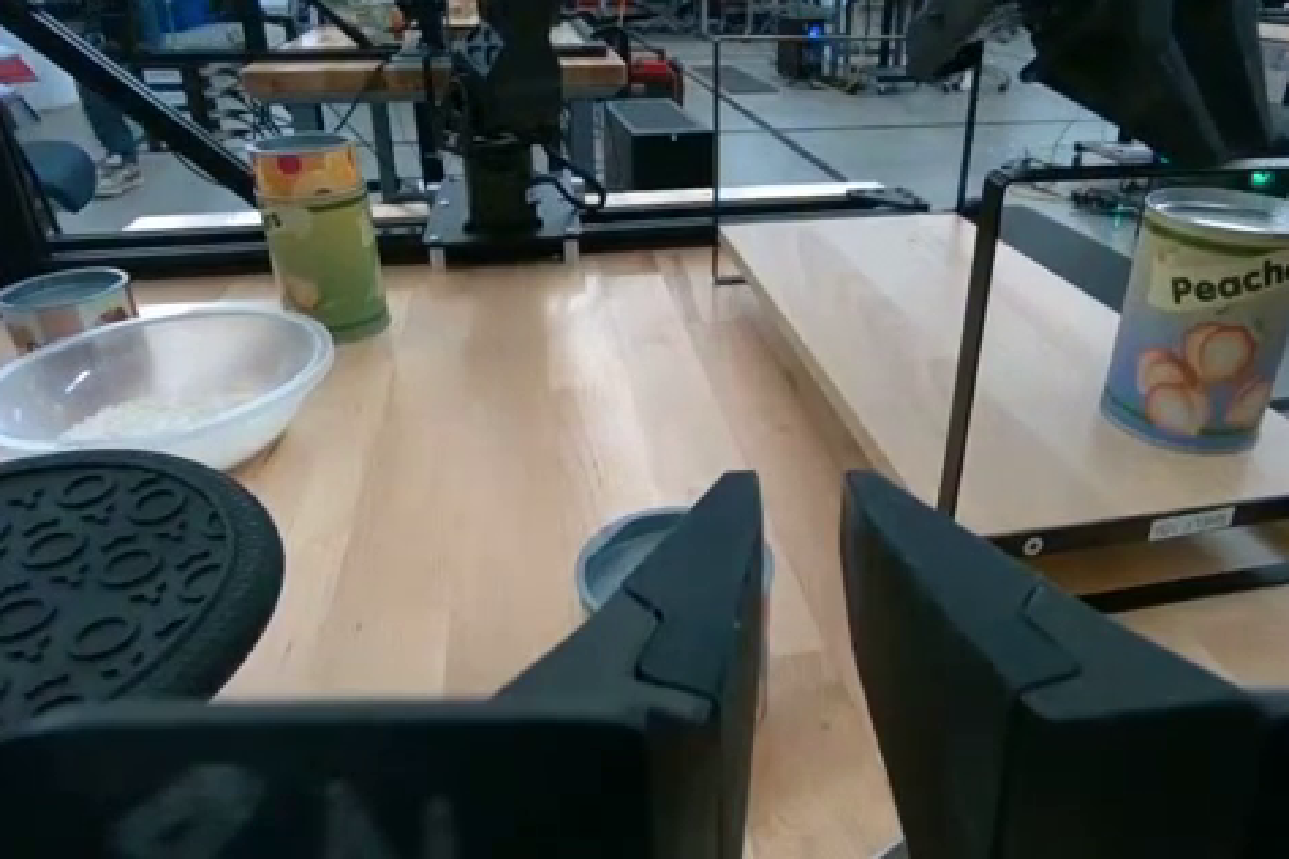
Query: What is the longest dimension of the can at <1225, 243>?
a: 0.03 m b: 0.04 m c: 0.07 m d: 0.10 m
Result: d
